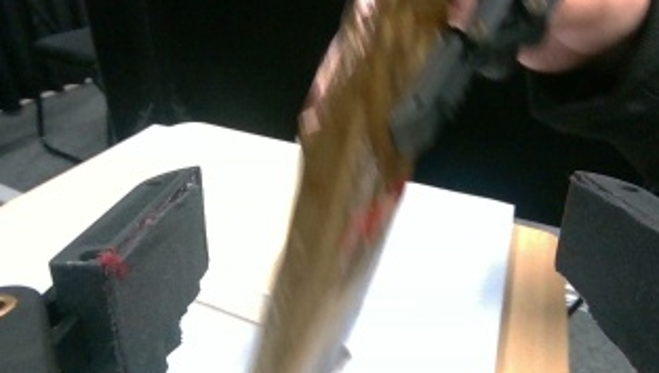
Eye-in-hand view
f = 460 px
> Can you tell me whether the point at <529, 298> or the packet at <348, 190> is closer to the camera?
Pretty sure it's the packet at <348, 190>.
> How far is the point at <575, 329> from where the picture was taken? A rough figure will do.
Roughly 125 cm from the viewpoint.
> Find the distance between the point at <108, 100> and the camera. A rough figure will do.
That's 153 cm.
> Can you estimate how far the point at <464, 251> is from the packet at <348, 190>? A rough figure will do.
Best guess: 33 cm.
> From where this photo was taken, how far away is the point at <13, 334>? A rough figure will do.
That's 6 cm.
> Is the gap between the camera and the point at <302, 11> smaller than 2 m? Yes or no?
Yes
